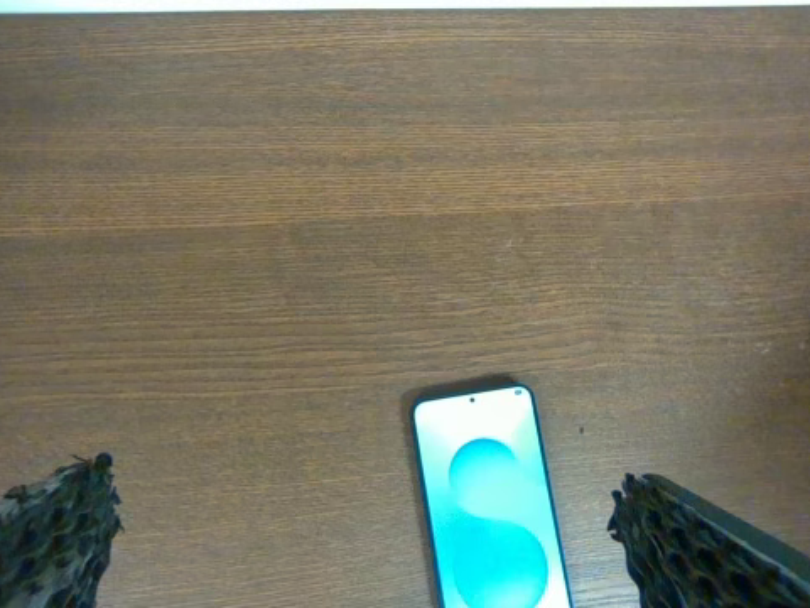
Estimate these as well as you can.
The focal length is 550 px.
Tell me the end-effector-frame translation to the phone. I need it in cm. Round it. Digits only. Count right and down and forward as positive. -> (7, 19, 16)
